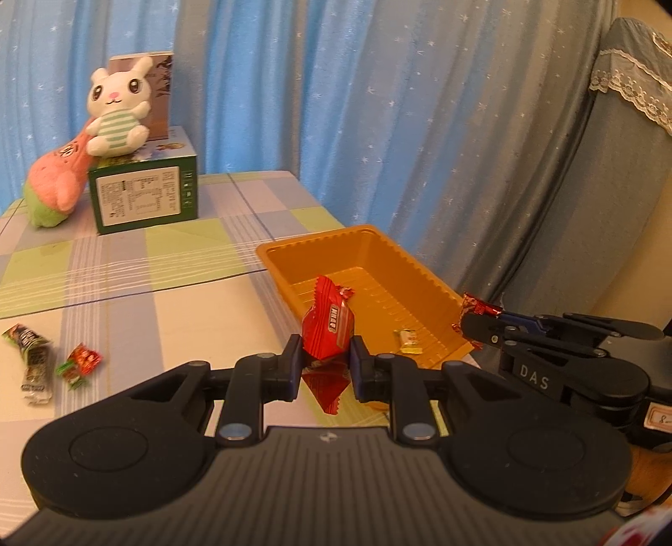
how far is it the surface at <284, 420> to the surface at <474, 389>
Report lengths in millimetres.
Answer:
268
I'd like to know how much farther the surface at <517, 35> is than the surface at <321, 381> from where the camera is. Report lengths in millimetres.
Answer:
539
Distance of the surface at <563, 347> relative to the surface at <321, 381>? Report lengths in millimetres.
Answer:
127
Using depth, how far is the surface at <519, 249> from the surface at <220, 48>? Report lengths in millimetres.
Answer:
1317
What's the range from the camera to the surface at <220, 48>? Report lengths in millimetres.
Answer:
608
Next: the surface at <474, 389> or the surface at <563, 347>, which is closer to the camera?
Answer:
surface at <474, 389>
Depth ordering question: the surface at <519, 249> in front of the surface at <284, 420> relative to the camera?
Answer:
No
